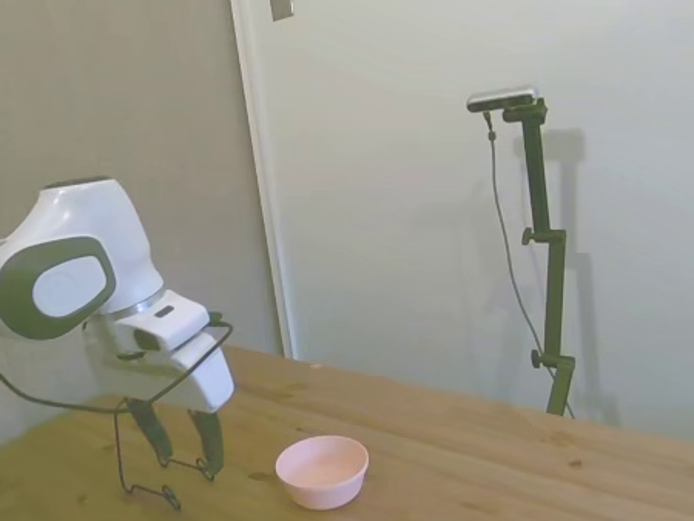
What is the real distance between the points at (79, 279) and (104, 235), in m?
0.057
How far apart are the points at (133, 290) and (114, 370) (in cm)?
13.3
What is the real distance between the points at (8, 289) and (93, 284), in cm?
7.1
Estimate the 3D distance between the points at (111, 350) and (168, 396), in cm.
7.9
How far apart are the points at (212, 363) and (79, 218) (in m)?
0.190
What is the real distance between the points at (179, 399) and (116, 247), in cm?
17.5
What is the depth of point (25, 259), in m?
0.520
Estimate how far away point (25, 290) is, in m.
0.515
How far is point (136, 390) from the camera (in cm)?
68.6
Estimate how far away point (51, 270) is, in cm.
52.7
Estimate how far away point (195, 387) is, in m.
0.616
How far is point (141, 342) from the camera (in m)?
0.607
